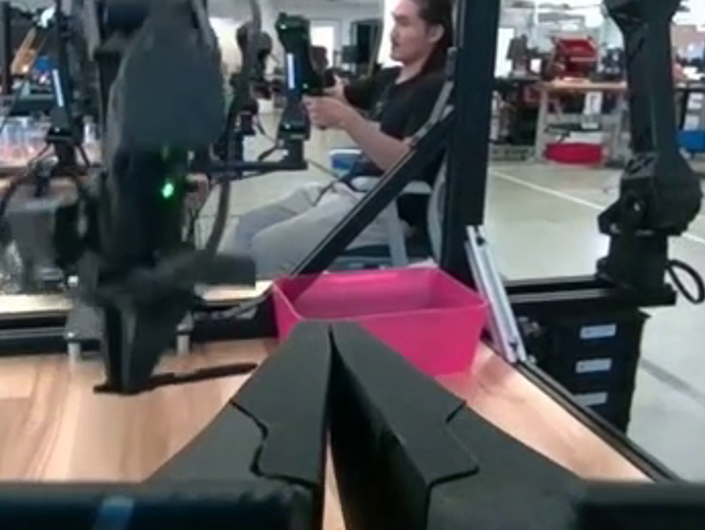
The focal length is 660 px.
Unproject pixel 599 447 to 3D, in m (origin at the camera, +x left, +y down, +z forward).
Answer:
(-0.188, 0.139, 0.538)

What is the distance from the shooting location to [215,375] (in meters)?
0.618

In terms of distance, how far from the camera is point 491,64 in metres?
0.697

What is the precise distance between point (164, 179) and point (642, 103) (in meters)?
0.594

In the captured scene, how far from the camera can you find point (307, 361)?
0.087m

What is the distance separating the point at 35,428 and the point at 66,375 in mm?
93

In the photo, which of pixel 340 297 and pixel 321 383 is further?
pixel 340 297

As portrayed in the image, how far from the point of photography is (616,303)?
32.37 inches

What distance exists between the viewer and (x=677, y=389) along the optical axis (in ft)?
8.426

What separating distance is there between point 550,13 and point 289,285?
4.860 m

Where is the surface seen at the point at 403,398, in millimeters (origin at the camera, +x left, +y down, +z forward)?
(-6, 15, 78)

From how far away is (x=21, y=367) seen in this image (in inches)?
23.99

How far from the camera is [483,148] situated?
0.722 meters

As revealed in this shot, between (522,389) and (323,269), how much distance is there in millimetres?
235

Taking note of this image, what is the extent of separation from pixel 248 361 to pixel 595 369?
1.418ft

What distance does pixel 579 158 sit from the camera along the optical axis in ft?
17.949

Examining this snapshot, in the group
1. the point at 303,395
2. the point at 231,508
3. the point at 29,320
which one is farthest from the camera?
the point at 29,320

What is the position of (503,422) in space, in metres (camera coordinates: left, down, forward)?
(-0.122, 0.129, 0.568)

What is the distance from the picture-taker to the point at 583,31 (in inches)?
197.88

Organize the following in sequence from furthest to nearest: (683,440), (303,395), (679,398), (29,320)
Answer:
(679,398)
(683,440)
(29,320)
(303,395)

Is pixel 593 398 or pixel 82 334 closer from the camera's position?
pixel 82 334

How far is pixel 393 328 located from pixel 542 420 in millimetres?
144

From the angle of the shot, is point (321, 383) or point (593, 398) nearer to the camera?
point (321, 383)
